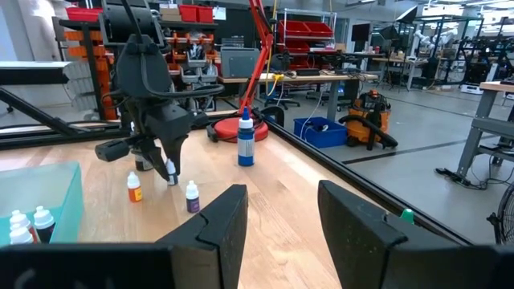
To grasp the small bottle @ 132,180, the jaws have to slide left.
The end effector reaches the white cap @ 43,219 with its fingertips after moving 27 centimeters to the left, 14 centimeters down and 16 centimeters forward.
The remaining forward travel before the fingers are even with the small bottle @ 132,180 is 26 centimeters.
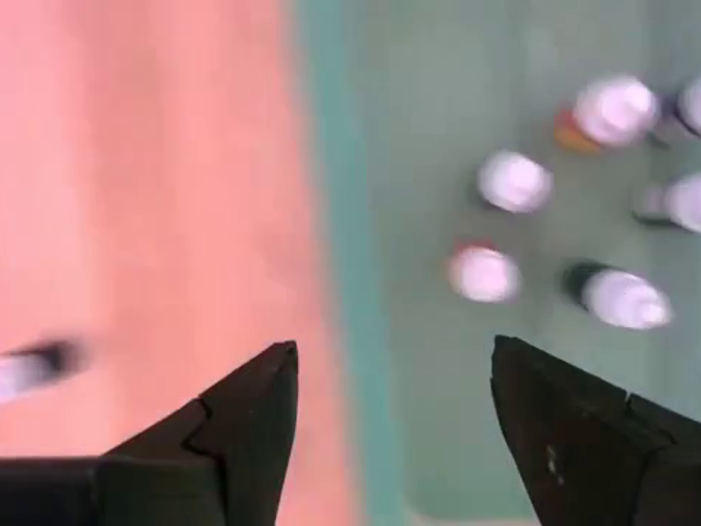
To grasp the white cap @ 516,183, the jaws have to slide right.
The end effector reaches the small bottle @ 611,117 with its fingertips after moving 7 centimeters to the right, 5 centimeters up and 6 centimeters forward.
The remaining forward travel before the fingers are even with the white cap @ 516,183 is 5 centimeters.
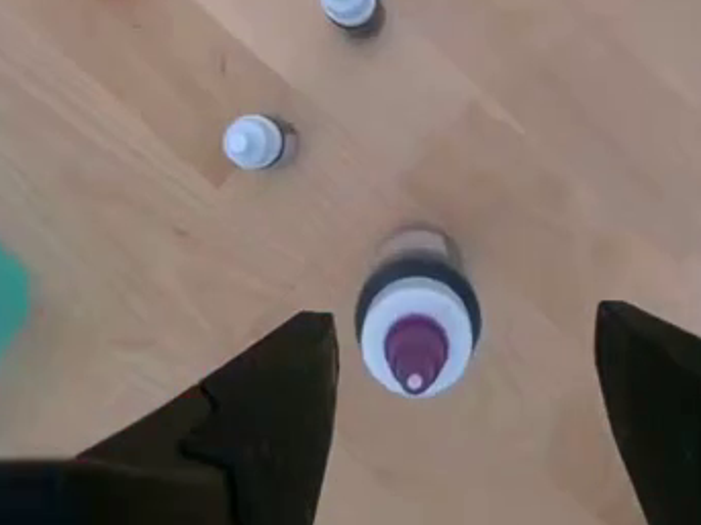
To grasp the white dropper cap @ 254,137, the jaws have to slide left.
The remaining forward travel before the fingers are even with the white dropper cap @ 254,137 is 11 centimeters.
